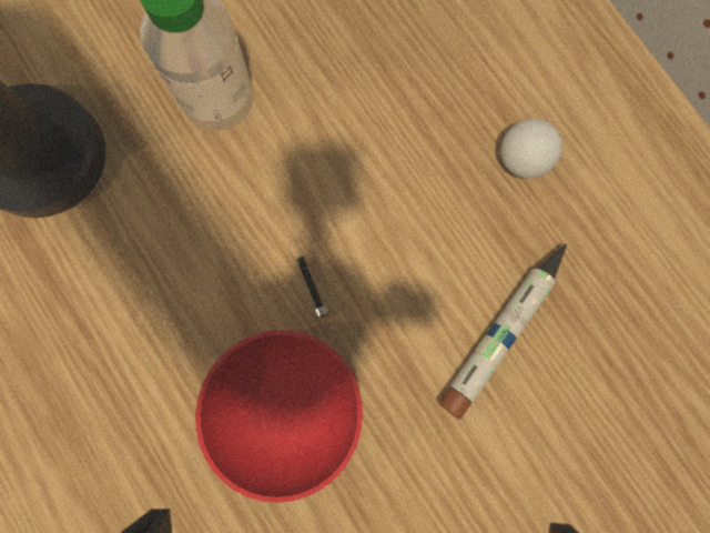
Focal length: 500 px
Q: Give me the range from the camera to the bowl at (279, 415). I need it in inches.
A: The camera is separated from the bowl at (279, 415) by 12.8in.
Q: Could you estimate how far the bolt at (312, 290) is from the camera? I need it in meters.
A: The bolt at (312, 290) lies at roughly 0.336m from the camera.
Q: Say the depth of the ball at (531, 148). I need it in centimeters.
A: From where the picture was taken, the ball at (531, 148) is about 32.7cm away.
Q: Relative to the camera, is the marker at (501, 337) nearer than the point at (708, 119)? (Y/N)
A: Y.
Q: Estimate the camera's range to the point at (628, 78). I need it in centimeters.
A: The point at (628, 78) appears at a camera distance of 37.9cm.
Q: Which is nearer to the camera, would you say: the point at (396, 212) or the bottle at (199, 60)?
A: Between the point at (396, 212) and the bottle at (199, 60), the one that comes first in depth is the bottle at (199, 60).
